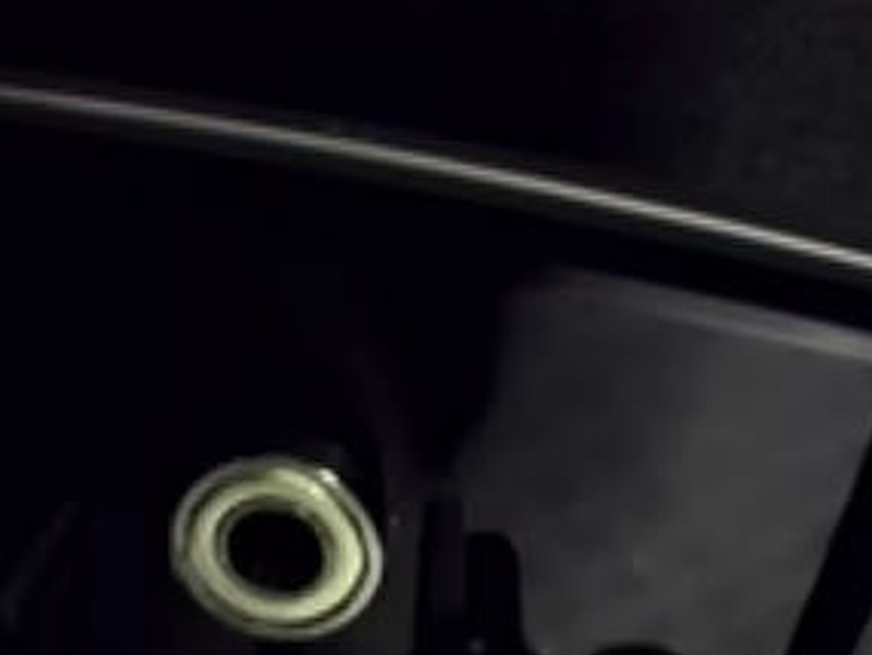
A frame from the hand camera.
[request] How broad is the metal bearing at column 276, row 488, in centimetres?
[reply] 3.4 centimetres
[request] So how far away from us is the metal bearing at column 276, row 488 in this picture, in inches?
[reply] 7.0 inches
